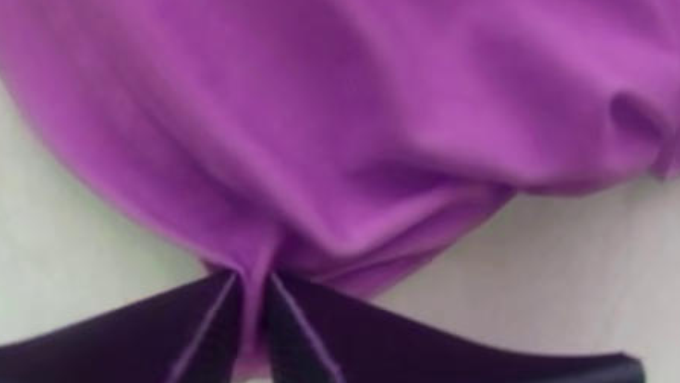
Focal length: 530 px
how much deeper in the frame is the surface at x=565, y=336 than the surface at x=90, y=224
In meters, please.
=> How much farther the surface at x=565, y=336 is than the surface at x=90, y=224 from the camera: 0.052 meters.
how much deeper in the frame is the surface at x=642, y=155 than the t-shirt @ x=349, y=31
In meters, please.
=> How much farther the surface at x=642, y=155 is than the t-shirt @ x=349, y=31 from the camera: 0.025 meters.
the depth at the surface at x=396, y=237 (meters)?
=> Measured from the camera, the surface at x=396, y=237 is 0.120 meters away.
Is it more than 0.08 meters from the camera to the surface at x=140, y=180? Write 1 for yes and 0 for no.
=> 1
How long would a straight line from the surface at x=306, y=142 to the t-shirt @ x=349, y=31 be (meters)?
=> The direct distance between the surface at x=306, y=142 and the t-shirt @ x=349, y=31 works out to 0.026 meters.
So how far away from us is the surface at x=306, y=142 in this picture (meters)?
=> The range from the camera to the surface at x=306, y=142 is 0.112 meters.
